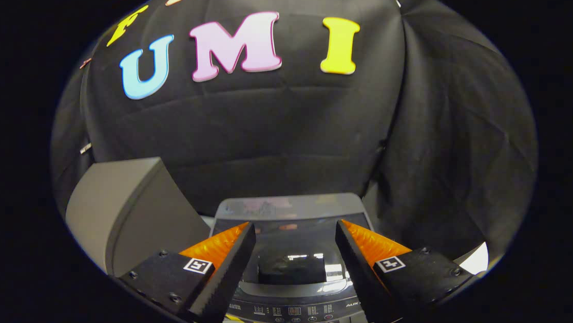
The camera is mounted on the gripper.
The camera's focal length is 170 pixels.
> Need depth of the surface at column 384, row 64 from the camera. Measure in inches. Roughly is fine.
around 16 inches
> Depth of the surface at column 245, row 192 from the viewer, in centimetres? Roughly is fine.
around 73 centimetres
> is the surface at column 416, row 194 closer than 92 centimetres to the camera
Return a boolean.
true
